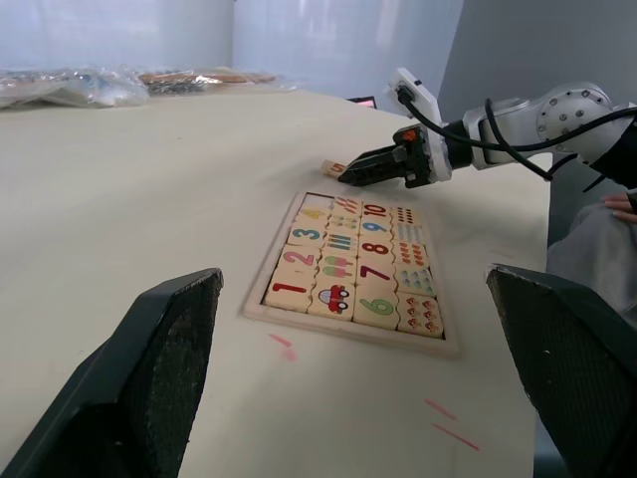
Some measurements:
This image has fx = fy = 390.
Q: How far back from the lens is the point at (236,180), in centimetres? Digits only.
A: 39
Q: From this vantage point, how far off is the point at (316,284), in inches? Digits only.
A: 10
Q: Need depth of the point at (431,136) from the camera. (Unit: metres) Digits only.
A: 0.39
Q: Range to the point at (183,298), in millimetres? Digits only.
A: 77
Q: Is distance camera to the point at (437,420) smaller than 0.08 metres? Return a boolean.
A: false
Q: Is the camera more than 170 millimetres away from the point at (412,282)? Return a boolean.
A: true
